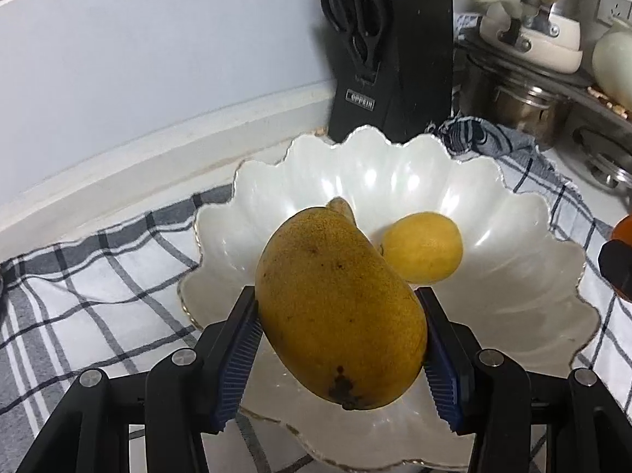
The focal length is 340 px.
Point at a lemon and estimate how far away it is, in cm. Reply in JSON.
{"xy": [423, 247], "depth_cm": 23.2}
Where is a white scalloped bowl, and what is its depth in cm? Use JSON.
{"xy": [521, 291], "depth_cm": 24.1}
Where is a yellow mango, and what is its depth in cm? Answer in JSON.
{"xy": [338, 307], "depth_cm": 9.1}
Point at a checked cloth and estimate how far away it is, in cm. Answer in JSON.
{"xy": [84, 285], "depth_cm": 23.1}
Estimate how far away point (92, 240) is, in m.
0.262
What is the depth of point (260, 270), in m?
0.110
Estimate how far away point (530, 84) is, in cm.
39.9
